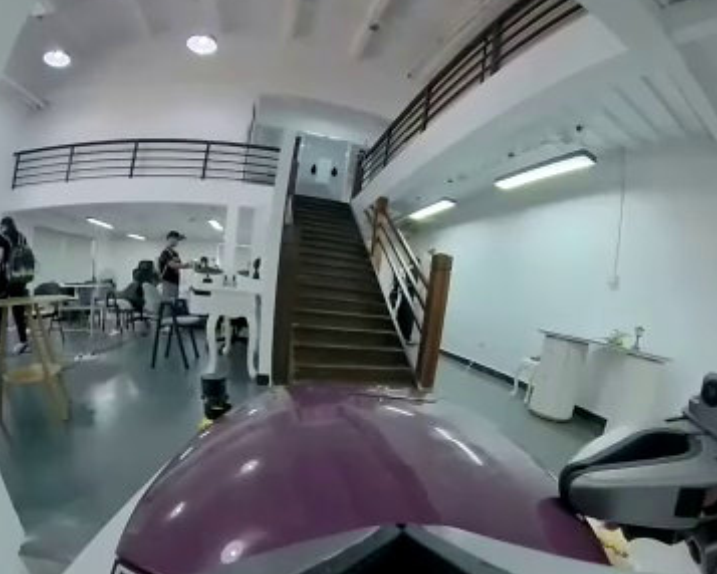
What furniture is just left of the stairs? a white table with curved legs
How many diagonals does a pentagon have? five
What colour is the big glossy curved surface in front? dark purple or maroon
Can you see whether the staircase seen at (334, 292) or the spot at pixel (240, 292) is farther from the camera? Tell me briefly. The staircase seen at (334, 292) is the farther one.
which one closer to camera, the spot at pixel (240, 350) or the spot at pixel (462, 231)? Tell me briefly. The spot at pixel (240, 350), I think.
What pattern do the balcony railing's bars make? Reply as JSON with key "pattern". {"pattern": "horizontal lines"}
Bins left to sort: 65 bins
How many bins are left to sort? 65 bins
